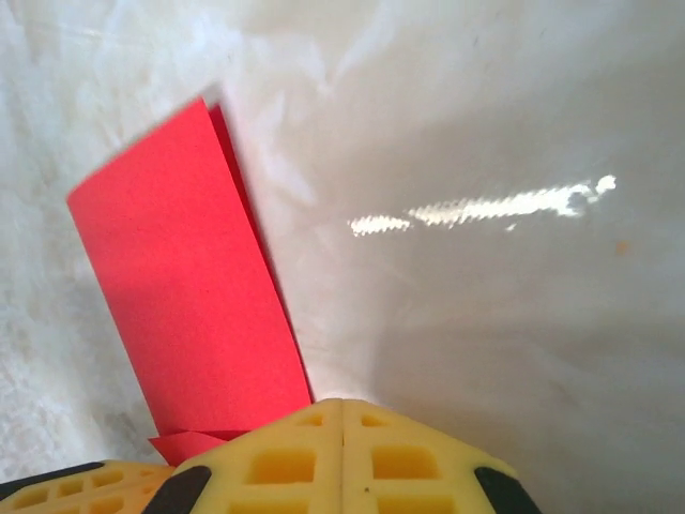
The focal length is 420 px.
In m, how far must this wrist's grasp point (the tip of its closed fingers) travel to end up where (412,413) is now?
0.015

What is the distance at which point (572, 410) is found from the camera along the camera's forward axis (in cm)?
7.4

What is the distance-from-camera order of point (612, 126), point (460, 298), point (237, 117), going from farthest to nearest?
1. point (237, 117)
2. point (460, 298)
3. point (612, 126)

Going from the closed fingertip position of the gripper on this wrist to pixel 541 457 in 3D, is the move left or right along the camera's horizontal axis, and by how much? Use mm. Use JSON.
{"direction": "right", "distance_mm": 37}

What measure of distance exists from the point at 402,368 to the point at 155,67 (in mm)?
109

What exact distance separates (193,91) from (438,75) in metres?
0.072

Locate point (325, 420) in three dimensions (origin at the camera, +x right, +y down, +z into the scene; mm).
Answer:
(-3, 30, 80)

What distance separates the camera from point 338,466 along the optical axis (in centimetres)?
6.4

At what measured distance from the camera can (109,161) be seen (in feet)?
0.487

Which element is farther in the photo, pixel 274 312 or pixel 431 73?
pixel 274 312

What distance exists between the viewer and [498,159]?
73mm

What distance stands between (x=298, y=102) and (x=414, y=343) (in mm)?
60

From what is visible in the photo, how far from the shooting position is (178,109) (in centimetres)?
12.1

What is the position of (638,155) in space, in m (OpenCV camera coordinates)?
(0.043, -0.016, 0.061)

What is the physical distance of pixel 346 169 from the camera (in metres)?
0.092

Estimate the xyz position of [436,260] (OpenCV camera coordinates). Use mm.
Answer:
(19, 0, 84)

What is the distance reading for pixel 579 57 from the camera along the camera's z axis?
0.206 feet

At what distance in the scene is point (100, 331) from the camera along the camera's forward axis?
18.6 centimetres

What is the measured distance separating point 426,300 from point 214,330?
0.242 feet

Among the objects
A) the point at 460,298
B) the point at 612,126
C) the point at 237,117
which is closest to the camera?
the point at 612,126

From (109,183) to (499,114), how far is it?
13.4cm

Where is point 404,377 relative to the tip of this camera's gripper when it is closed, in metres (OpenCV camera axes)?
(0.013, -0.009, 0.001)

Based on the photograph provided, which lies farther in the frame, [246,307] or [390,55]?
[246,307]

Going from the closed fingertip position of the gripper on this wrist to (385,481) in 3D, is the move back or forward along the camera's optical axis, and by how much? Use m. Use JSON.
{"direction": "back", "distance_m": 0.033}

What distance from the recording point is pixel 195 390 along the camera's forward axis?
14.6 cm

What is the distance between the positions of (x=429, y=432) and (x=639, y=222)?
0.157ft

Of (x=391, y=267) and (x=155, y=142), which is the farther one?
(x=155, y=142)
